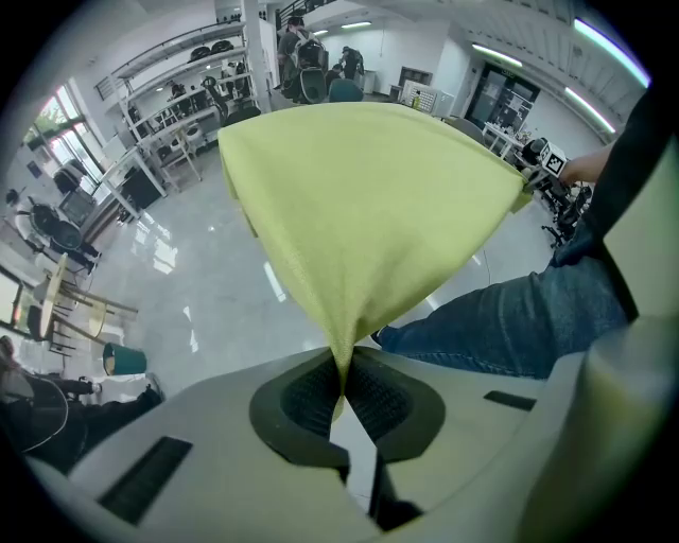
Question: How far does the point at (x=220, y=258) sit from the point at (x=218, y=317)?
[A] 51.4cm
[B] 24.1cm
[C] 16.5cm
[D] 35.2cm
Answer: A

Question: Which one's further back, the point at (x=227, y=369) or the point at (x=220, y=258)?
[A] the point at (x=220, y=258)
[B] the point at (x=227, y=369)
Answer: A

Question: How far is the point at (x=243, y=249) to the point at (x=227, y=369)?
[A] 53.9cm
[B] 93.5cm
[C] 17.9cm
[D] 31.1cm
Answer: B

